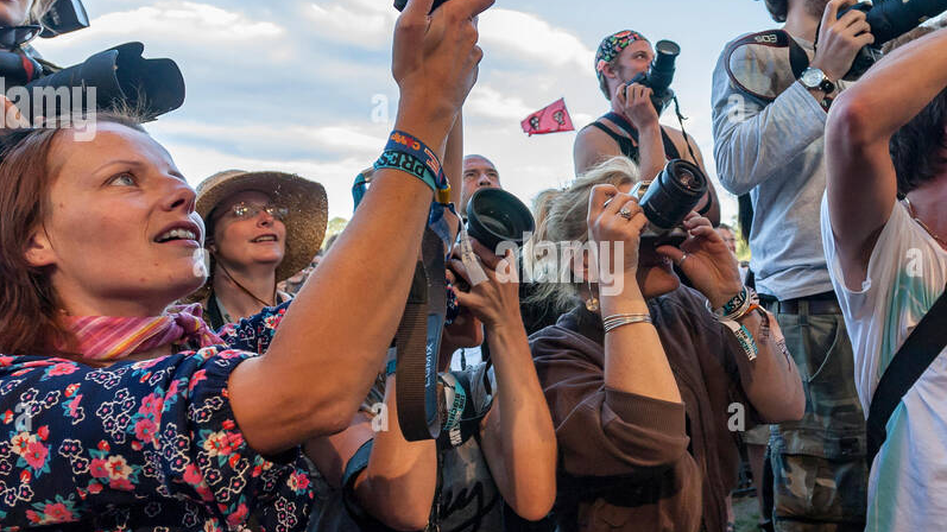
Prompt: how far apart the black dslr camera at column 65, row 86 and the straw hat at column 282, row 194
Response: 0.797 metres.

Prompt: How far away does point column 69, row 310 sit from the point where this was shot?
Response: 0.938 metres.

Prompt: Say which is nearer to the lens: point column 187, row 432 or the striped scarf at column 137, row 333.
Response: Point column 187, row 432.

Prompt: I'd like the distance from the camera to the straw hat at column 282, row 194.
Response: 1.914 metres.

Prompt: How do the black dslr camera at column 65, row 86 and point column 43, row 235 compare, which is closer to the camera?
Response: Point column 43, row 235.

